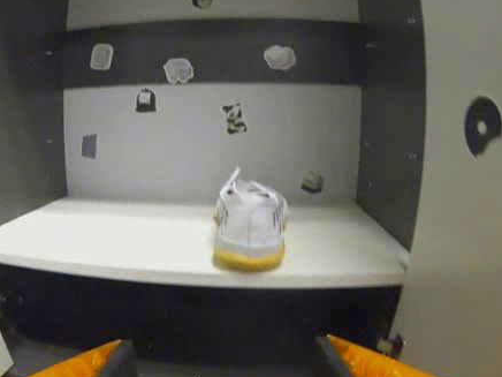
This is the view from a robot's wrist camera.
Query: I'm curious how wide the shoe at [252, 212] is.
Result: 6.6 centimeters
